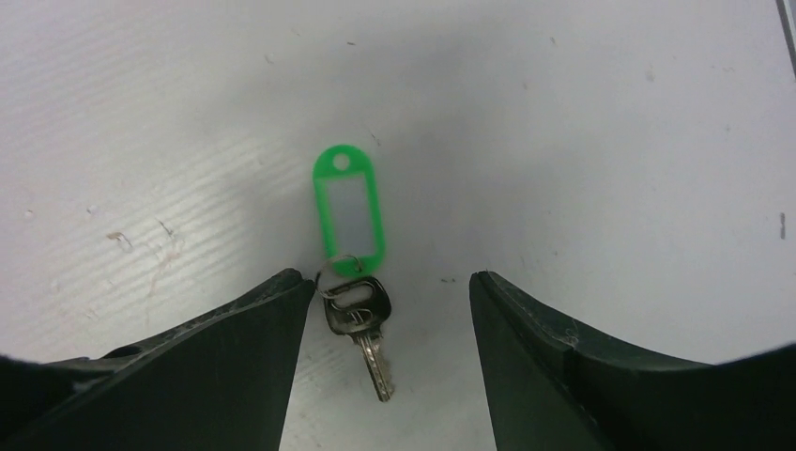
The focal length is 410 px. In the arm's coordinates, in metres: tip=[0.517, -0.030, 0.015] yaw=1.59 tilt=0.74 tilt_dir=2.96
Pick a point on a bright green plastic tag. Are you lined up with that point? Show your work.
Bright green plastic tag: pixel (349, 210)
Where the gripper would land if lowered straight down: (383, 269)
Gap right in the image ≈ -0.013 m
Gap up in the image ≈ 0.022 m
Image right, in the arm's axes = (cos(yaw), sin(yaw)) = (cos(1.59), sin(1.59)) = (-0.019, 1.000)
Image up, in the arm's axes = (-sin(yaw), cos(yaw)) = (-1.000, -0.019)
Move = gap right × image right + gap up × image up = -0.013 × (-0.019, 1.000) + 0.022 × (-1.000, -0.019) = (-0.022, -0.013) m
Target = tip + move = (0.517, -0.030) + (-0.022, -0.013) = (0.495, -0.043) m
Distance to move = √((-0.022)² + (-0.013)²) = 0.026 m
Lined up (within 0.02 m)? 0.026 ≥ 0.02, so no
